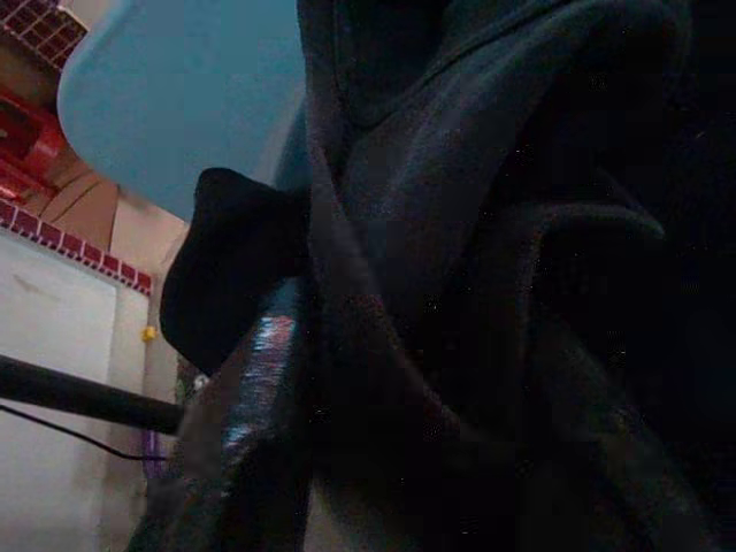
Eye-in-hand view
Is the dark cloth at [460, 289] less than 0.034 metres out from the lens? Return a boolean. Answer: false
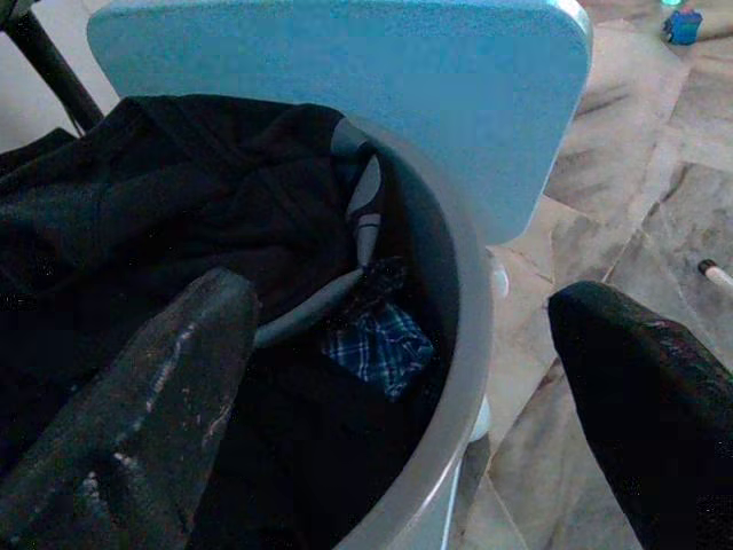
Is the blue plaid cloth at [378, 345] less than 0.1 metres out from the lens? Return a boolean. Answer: false
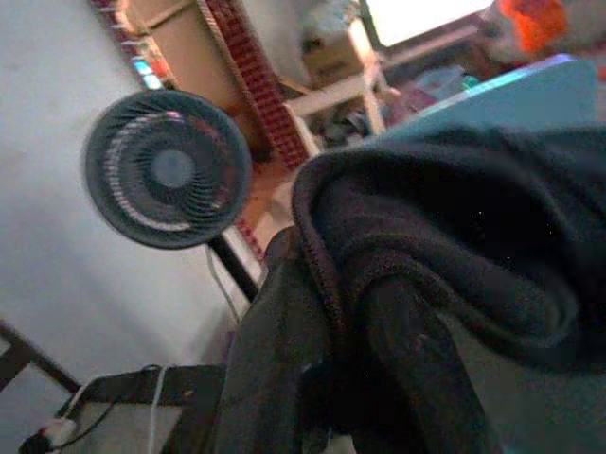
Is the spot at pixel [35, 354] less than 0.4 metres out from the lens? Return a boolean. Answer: false
